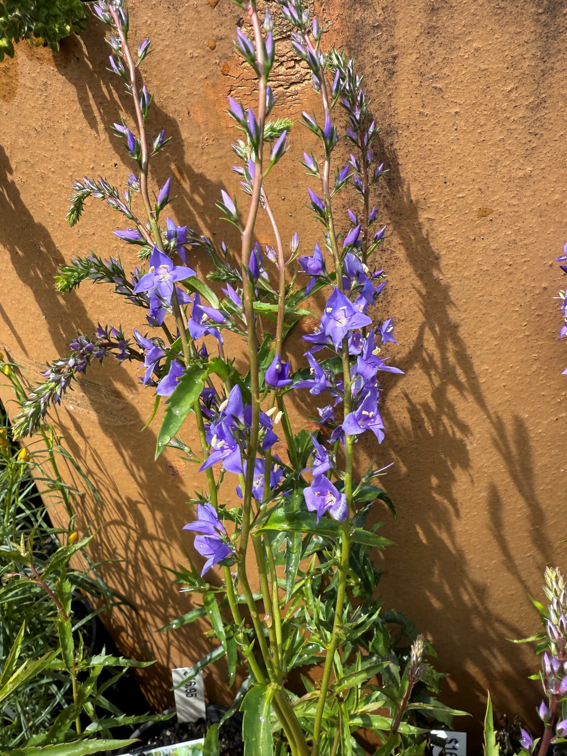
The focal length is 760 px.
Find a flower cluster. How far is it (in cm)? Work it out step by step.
Pixel: (69, 373)
Opposite edges: (14, 425), (119, 330)
Apparent size = sqrt((119 - 14)^2 + (425 - 330)^2) = 142 px
Real size ≈ 13.5 cm
Depth = focal length * real size / apparent size = 760 * 13.5 / 142 = 72.3 cm
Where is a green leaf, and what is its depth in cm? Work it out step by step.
Pixel: (318, 528)
Opposite edges: (264, 520), (392, 541)
Apparent size = sqrt((392 - 264)^2 + (541 - 520)^2) = 130 px
Real size ≈ 10.0 cm
Depth = focal length * real size / apparent size = 760 * 10.0 / 130 = 58.5 cm
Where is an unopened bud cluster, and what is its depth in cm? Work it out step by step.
Pixel: (416, 660)
Opposite edges: (413, 684), (420, 635)
Apparent size = sqrt((420 - 413)^2 + (684 - 635)^2) = 49 px
Real size ≈ 4.5 cm
Depth = focal length * real size / apparent size = 760 * 4.5 / 49 = 69.8 cm
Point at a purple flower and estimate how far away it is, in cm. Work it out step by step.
Pixel: (162, 276)
Opposite edges: (134, 293), (181, 265)
Apparent size = sqrt((181 - 134)^2 + (293 - 265)^2) = 55 px
Real size ≈ 4.0 cm
Depth = focal length * real size / apparent size = 760 * 4.0 / 55 = 55.3 cm
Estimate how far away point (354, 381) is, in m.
0.623
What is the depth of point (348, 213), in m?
0.770
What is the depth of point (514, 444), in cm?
87.1
